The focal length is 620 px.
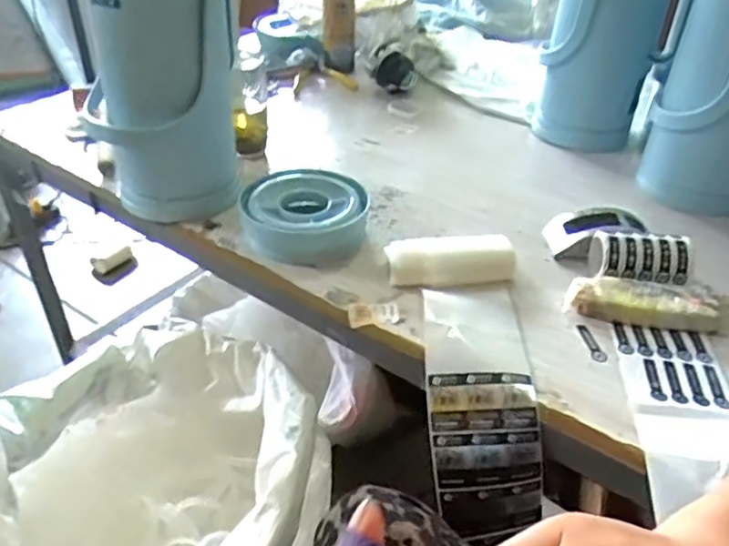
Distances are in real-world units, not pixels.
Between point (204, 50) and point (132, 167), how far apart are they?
0.171m

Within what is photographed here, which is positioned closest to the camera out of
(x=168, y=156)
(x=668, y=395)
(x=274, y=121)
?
(x=668, y=395)

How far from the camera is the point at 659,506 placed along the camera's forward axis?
1.671ft

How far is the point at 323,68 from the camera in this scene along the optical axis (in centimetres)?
123.9

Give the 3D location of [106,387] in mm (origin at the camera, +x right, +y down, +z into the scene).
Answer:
(-279, 124, 673)

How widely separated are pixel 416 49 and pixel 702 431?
0.876 meters

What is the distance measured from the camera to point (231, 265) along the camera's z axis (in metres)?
0.736

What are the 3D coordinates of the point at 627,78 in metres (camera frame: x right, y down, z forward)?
(0.434, -0.321, 1.027)

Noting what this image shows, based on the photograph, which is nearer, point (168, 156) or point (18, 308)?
point (168, 156)

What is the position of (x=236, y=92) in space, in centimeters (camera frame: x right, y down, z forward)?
(-20.8, -29.3, 101.0)

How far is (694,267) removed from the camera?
27.19 inches

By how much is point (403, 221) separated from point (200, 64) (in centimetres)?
30.9

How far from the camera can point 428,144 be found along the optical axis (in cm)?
101.3

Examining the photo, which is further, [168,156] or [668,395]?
[168,156]

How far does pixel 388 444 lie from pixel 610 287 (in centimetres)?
72.7

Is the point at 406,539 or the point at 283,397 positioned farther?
the point at 283,397

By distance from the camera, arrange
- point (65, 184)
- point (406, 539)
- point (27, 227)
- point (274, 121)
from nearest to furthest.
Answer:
point (406, 539) → point (65, 184) → point (27, 227) → point (274, 121)

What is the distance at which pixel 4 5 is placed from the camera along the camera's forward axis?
90.83 inches

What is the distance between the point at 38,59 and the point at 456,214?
2240mm

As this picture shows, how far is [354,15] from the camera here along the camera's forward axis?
1.177 meters

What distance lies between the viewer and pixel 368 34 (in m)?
1.233

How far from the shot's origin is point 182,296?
43.26 inches

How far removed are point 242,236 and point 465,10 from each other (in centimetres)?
116.7
